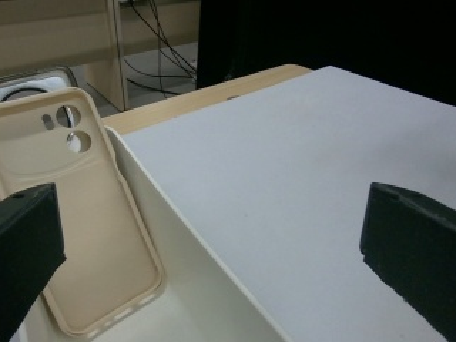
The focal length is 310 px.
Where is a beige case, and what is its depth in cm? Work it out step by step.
Position in the image: (43, 138)
Opposite edges: (24, 99), (117, 319)
Apparent size = √((117 − 24)² + (319 − 99)²) = 239 px
True size ≈ 17.1 cm
Distance = focal length × true size ÷ apparent size = 310 × 17.1 ÷ 239 = 22.2 cm
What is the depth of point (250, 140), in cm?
42.2
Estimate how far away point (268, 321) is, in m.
0.13
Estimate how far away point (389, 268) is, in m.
0.08
